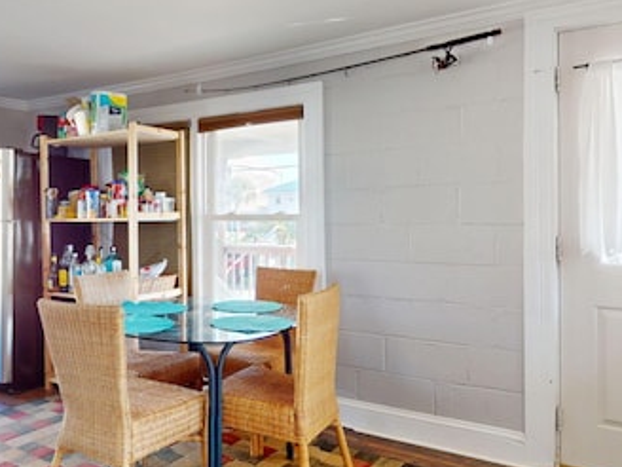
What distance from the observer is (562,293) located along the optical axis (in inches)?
123

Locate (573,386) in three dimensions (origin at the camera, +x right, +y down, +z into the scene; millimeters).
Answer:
(1228, 729, 3112)

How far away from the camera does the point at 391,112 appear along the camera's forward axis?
11.1 feet

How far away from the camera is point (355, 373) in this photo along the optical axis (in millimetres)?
3547

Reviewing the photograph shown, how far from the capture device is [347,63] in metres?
3.50

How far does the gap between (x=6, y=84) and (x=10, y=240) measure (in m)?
1.27

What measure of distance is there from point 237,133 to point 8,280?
1925 millimetres

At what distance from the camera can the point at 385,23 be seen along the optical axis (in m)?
3.23

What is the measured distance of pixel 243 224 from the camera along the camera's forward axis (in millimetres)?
3947

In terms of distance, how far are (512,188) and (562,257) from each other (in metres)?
0.40

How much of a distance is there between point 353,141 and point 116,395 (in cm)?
206

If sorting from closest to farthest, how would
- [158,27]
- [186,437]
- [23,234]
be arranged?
[186,437] < [158,27] < [23,234]

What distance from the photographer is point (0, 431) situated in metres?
3.12

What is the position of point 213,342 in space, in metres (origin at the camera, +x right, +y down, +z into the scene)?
(-0.39, 0.43, 2.28)

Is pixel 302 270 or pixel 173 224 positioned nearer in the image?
pixel 302 270

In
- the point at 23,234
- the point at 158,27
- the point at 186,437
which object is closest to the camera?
the point at 186,437

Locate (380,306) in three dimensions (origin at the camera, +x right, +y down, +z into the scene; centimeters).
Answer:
(37, 41, 346)

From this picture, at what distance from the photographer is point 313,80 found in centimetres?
358

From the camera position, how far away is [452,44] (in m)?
3.18

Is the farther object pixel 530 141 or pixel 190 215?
pixel 190 215

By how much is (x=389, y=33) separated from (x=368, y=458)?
7.49 ft

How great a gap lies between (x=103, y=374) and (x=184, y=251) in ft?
6.49

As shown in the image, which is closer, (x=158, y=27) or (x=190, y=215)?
(x=158, y=27)
